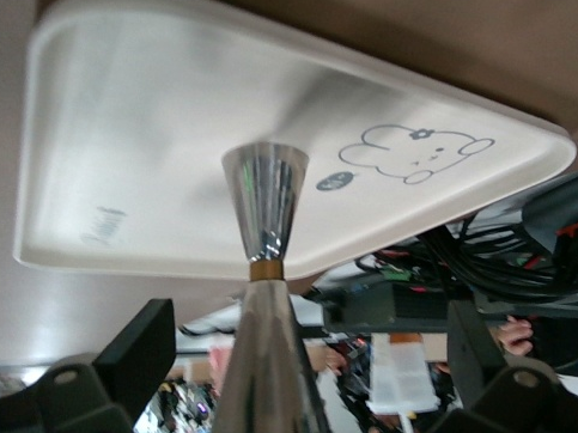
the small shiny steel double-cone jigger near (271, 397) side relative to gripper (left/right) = left
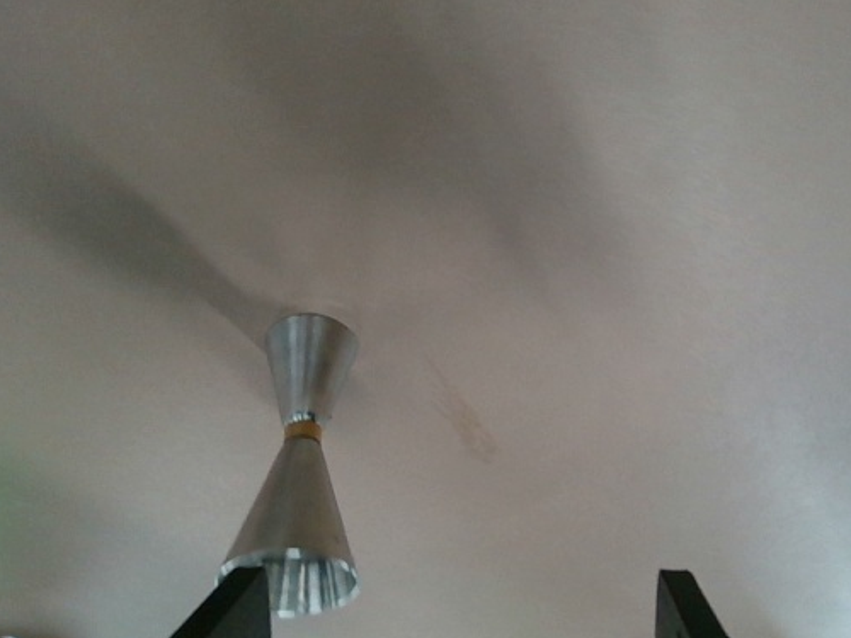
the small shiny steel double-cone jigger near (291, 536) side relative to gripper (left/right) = left
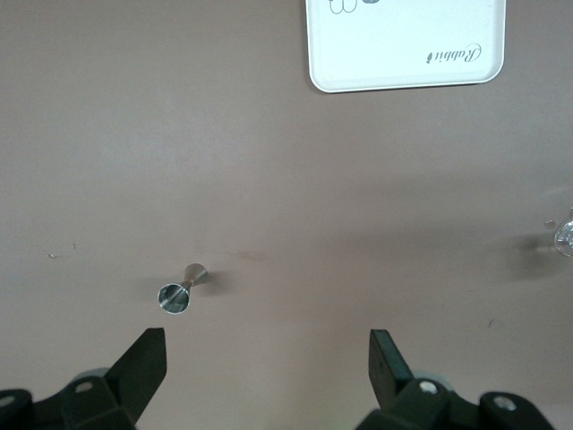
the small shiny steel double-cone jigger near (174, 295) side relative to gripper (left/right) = left
